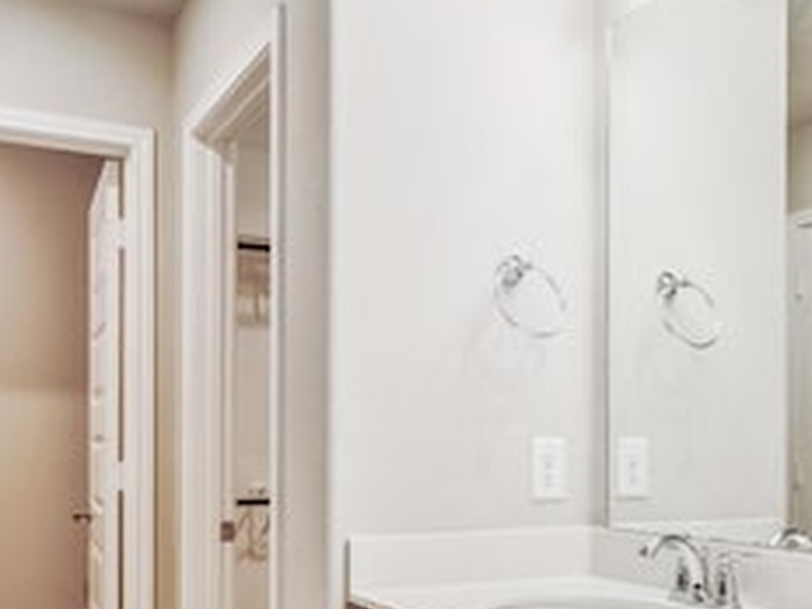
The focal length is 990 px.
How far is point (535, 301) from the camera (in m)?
1.985
